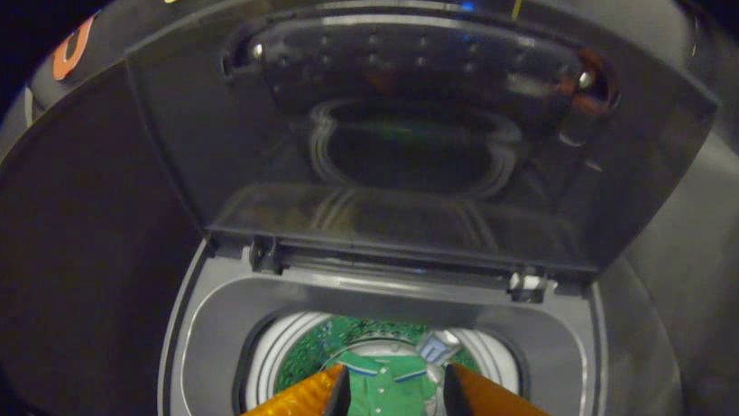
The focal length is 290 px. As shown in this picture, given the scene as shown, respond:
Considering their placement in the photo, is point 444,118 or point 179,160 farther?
point 179,160

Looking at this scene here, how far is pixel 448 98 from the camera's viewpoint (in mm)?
136

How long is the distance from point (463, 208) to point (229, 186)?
17.9 centimetres

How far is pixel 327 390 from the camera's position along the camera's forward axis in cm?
10.7

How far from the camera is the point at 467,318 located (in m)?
0.20

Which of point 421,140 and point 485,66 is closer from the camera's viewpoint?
point 485,66

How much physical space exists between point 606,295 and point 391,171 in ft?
1.88

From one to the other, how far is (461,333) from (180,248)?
0.977 ft

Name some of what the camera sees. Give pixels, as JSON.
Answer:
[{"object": "small green shirt", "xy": [390, 406]}, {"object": "grey top-loading washing machine", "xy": [209, 352]}, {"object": "drum", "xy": [313, 337]}]

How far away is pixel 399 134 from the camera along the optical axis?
0.521ft

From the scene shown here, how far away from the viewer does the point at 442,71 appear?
126 mm

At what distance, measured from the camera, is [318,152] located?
0.18 meters

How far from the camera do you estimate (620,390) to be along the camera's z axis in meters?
0.29

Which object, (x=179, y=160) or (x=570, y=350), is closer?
(x=570, y=350)

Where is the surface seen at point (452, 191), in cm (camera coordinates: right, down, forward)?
(5.2, -1.3, 17.9)

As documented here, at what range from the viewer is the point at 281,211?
223 mm

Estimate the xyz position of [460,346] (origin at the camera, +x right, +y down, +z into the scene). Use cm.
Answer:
(7.7, 13.4, 21.3)

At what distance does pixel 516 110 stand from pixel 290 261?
19.7cm
